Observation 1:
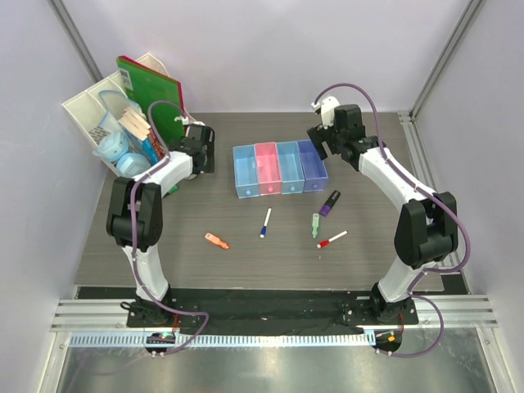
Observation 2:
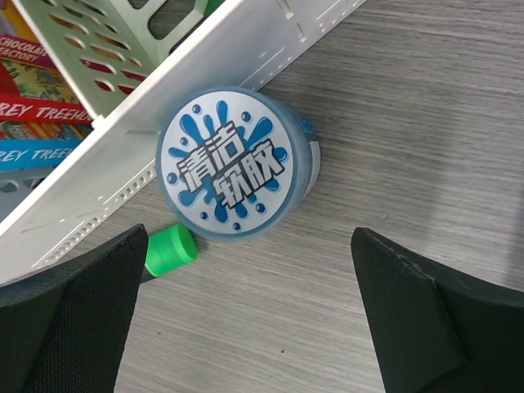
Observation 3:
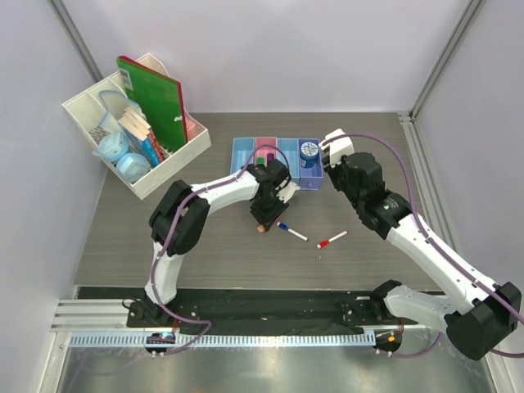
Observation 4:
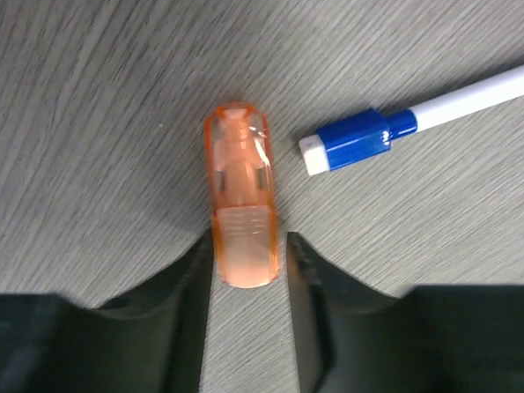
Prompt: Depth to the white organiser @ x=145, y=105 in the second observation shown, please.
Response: Relative to the camera, the white organiser @ x=145, y=105 in the second observation shown sits at a depth of 13.4 cm.

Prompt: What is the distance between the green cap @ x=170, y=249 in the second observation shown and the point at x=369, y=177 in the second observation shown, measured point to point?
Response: The distance separating the green cap @ x=170, y=249 in the second observation shown and the point at x=369, y=177 in the second observation shown is roughly 12.8 cm.

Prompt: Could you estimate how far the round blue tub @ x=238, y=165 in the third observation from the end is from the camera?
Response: From where the picture was taken, the round blue tub @ x=238, y=165 in the third observation from the end is about 14.0 cm away.

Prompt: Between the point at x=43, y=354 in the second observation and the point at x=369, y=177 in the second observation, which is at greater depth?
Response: Comparing the point at x=43, y=354 in the second observation with the point at x=369, y=177 in the second observation, the object at greater depth is the point at x=369, y=177 in the second observation.

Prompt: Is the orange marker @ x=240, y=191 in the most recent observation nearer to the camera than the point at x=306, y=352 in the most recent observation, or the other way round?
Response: In the comparison between the point at x=306, y=352 in the most recent observation and the orange marker @ x=240, y=191 in the most recent observation, the closer to the camera is the point at x=306, y=352 in the most recent observation.

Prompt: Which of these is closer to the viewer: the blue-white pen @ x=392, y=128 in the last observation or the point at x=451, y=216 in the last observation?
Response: Measured from the camera, the closer of the blue-white pen @ x=392, y=128 in the last observation and the point at x=451, y=216 in the last observation is the blue-white pen @ x=392, y=128 in the last observation.

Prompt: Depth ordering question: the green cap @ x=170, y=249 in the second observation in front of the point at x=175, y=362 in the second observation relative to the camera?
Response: yes

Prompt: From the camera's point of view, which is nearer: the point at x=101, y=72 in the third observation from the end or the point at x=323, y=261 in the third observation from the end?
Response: Between the point at x=323, y=261 in the third observation from the end and the point at x=101, y=72 in the third observation from the end, the nearer to the camera turns out to be the point at x=101, y=72 in the third observation from the end.

